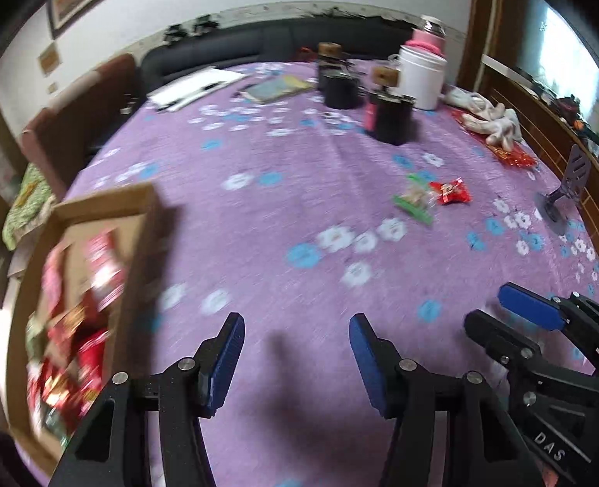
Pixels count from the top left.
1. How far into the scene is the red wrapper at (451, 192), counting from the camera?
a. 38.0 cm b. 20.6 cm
b
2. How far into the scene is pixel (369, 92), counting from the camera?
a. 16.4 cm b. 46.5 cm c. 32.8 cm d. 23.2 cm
d
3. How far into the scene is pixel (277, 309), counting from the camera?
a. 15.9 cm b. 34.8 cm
a
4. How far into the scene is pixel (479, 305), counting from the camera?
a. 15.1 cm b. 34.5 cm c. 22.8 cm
a
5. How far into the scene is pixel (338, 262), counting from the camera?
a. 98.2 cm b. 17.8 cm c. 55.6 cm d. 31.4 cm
b
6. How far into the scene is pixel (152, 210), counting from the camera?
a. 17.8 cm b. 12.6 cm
a
